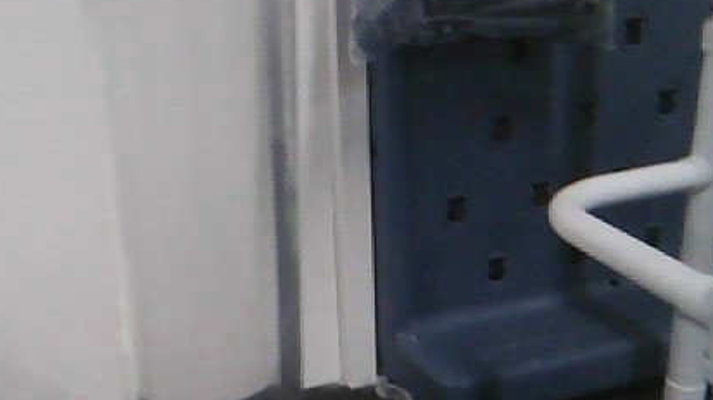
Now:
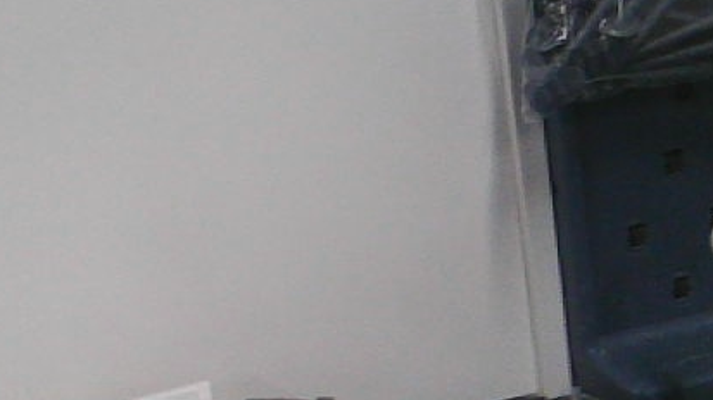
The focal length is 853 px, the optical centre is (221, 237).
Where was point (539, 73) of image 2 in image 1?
[371, 4]
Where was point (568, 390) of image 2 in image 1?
[373, 379]
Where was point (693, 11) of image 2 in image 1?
out of view
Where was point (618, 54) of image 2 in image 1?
out of view
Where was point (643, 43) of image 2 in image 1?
out of view
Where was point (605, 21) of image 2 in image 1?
out of view
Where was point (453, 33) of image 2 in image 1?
out of view
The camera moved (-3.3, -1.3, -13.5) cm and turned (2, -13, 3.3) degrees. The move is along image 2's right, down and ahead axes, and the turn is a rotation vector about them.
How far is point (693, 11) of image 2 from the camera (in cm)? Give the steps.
Match in image 1: out of view, so can't triangulate
Estimated depth ≈ 61.0 cm
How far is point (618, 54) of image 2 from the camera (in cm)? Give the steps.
Match in image 1: out of view, so can't triangulate
Estimated depth ≈ 61.1 cm
